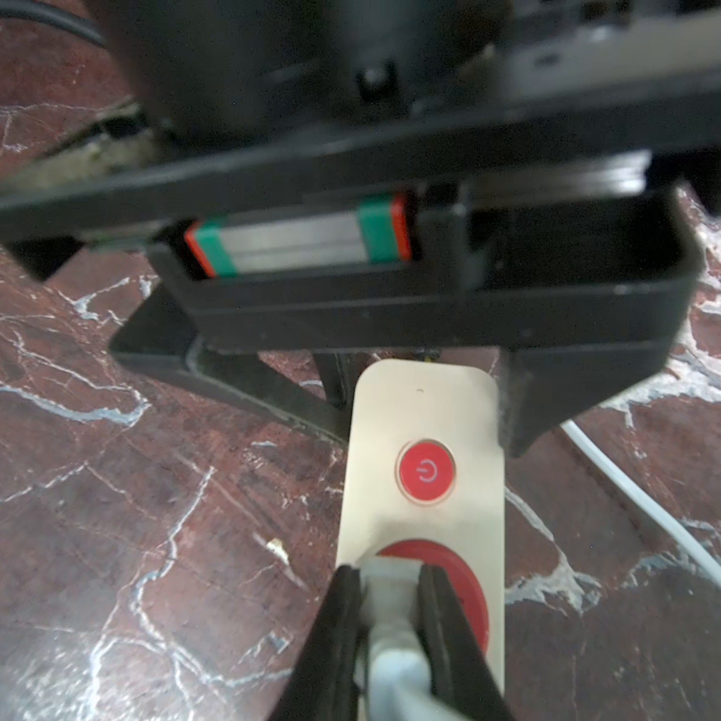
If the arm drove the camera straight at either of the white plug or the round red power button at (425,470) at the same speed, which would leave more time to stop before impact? The round red power button.
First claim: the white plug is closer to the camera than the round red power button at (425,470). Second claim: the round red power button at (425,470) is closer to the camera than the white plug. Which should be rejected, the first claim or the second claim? The second claim.
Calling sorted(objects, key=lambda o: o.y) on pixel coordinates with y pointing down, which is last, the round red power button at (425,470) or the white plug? The white plug.
